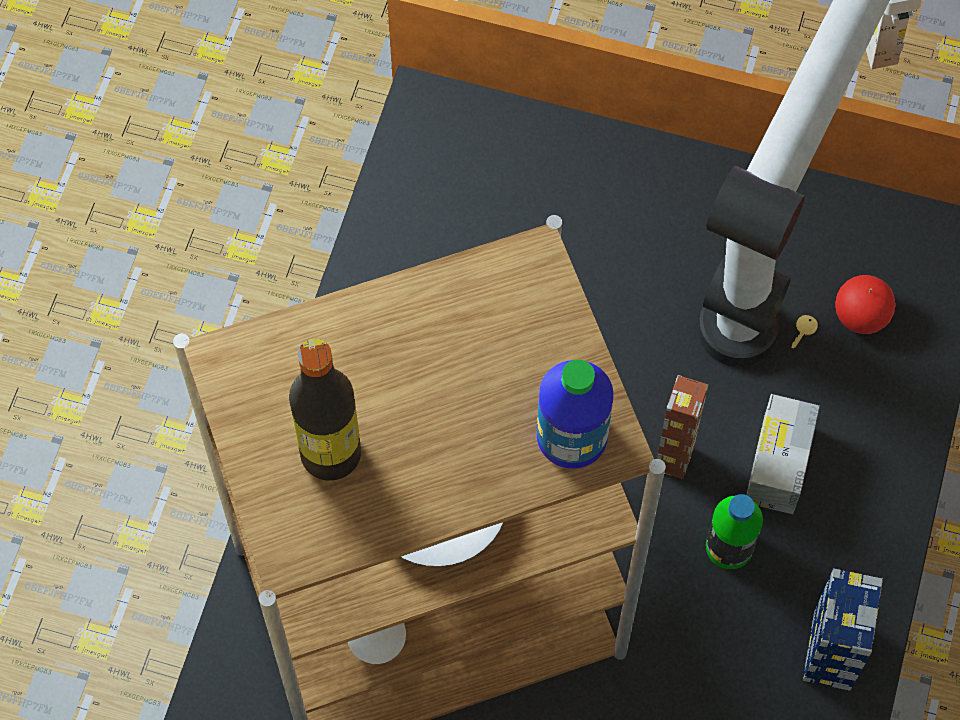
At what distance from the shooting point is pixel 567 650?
271.8 cm

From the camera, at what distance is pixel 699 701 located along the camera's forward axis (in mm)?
2703

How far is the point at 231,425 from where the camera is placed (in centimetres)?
217.8

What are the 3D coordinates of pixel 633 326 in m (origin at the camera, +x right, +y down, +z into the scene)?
(0.202, -0.044, 2.912)

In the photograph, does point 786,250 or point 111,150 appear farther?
point 111,150

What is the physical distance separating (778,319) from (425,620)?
2.215 ft

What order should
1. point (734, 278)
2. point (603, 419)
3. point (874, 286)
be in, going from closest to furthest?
point (603, 419)
point (734, 278)
point (874, 286)

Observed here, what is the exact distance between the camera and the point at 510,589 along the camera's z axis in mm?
2536

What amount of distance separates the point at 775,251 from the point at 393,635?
23.75 inches

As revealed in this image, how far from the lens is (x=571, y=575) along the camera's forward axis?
8.344ft

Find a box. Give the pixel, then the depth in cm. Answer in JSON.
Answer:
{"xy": [782, 453], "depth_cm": 275.8}

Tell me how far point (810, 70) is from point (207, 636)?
1004 millimetres

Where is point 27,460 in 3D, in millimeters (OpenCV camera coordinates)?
(-735, 163, 3593)

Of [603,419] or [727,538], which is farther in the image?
[727,538]

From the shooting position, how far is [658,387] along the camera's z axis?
9.436 ft

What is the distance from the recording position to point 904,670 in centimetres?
344.8

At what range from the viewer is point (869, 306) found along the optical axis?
2849 mm

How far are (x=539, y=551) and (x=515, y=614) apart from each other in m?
0.21
